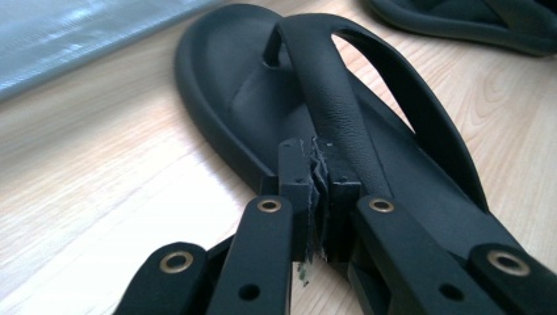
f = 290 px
Query: In this picture, how far from the camera is pixel (505, 101)?
Result: 28.0 centimetres
Query: How far off is pixel (271, 91) from whoever took this picture?
Result: 18.3 centimetres
Query: I need to know: is pixel (87, 151) over 26 centimetres from the camera?
Result: nope
Query: how far away is pixel (347, 105) from the camera in this shot
Result: 13.6 centimetres
